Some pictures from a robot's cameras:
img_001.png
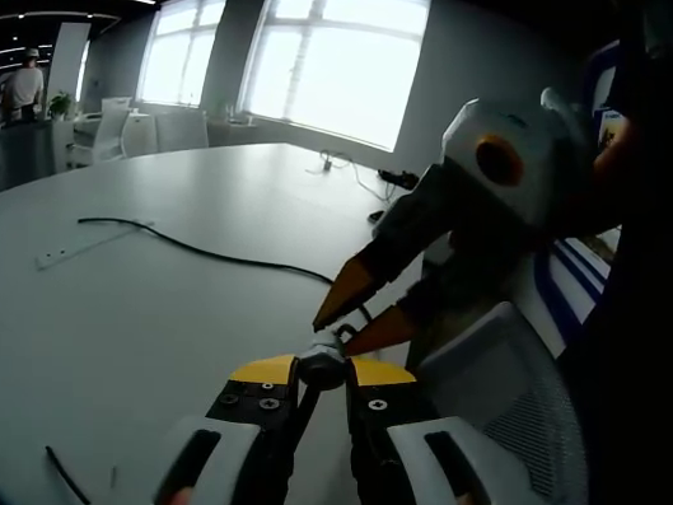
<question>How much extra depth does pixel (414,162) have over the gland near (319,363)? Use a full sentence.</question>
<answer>The depth gap between the gland near (319,363) and the farther pixel (414,162) is 6.9 feet.</answer>
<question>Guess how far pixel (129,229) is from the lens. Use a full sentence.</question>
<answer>The image puts pixel (129,229) at a depth of 1.5 feet.</answer>
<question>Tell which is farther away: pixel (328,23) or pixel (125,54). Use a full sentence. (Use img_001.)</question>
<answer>Between pixel (328,23) and pixel (125,54), the greater distance from the camera belongs to pixel (125,54).</answer>
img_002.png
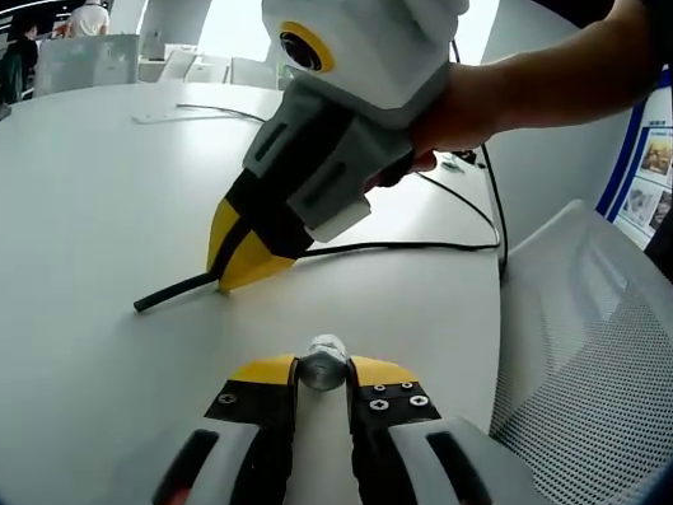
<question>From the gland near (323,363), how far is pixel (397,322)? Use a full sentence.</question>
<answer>The distance of the gland near (323,363) from pixel (397,322) is about 0.3 feet.</answer>
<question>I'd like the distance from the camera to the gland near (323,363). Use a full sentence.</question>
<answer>Relative to the camera, the gland near (323,363) sits at a depth of 0.4 feet.</answer>
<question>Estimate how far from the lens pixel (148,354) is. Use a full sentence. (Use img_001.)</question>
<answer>Pixel (148,354) is at a depth of 0.8 feet.</answer>
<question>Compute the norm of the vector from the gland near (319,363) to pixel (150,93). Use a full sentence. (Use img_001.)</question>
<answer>The gland near (319,363) and pixel (150,93) sit about 15.7 feet from each other.</answer>
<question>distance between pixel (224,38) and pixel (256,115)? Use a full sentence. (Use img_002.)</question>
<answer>The direct distance between pixel (224,38) and pixel (256,115) works out to 13.2 feet.</answer>
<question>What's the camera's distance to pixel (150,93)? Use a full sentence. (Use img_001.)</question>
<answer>The camera sees pixel (150,93) at a depth of 9.6 feet.</answer>
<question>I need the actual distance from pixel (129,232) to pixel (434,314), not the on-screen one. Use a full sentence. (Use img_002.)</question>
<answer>The distance separating pixel (129,232) and pixel (434,314) is roughly 0.8 feet.</answer>
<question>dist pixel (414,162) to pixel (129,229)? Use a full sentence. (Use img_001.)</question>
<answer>distance from pixel (414,162) to pixel (129,229) is roughly 7.2 feet</answer>
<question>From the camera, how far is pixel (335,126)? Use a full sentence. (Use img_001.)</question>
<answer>Pixel (335,126) is at a depth of 7.8 feet.</answer>
